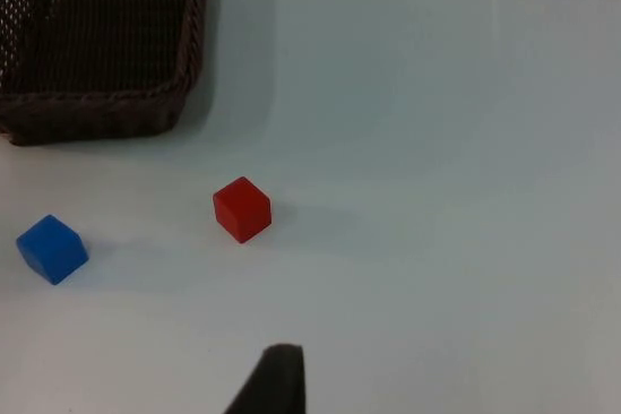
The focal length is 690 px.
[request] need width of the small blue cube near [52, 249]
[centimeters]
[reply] 3.7 centimeters.
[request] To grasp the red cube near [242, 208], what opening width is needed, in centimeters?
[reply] 4.2 centimeters.
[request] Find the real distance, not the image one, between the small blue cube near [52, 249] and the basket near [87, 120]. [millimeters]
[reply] 115 millimeters.
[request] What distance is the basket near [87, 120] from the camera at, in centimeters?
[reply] 52.4 centimeters.
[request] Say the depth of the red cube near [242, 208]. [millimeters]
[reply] 476 millimeters.
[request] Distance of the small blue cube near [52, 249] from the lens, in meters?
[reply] 0.457 meters.
